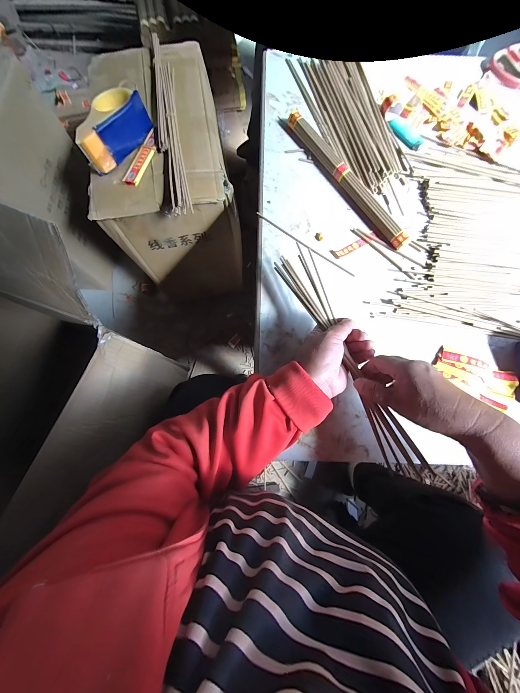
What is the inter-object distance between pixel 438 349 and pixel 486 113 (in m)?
0.49

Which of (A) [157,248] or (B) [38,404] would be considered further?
(B) [38,404]

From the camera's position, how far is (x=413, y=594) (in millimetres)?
208

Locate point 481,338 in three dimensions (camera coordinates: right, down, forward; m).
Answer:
(0.344, -0.012, 0.376)

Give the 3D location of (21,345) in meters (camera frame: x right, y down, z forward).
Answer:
(-0.584, -0.004, 0.594)

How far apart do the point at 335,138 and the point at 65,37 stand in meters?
1.44

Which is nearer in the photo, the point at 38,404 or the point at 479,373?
the point at 479,373

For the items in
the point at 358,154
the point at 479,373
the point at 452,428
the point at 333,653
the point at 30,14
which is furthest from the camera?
the point at 30,14

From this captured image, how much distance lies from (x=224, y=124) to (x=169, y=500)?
4.077ft

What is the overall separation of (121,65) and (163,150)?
10.57 inches

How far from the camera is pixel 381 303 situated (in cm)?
38.8

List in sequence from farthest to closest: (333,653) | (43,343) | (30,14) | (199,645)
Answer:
(30,14), (43,343), (333,653), (199,645)

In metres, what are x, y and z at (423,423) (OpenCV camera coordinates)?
(0.162, 0.076, 0.240)

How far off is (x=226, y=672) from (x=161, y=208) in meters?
0.59

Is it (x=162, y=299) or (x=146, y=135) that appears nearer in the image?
(x=146, y=135)

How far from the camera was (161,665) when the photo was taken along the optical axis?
11.0 cm

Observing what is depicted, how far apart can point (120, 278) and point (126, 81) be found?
51.6cm

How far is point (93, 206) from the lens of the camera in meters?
0.46

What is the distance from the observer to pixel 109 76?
515 millimetres

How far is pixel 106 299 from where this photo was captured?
81.0 centimetres

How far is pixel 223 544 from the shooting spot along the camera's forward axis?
171mm

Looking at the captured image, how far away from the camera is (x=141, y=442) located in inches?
11.04

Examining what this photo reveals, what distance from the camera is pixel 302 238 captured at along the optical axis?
0.41m
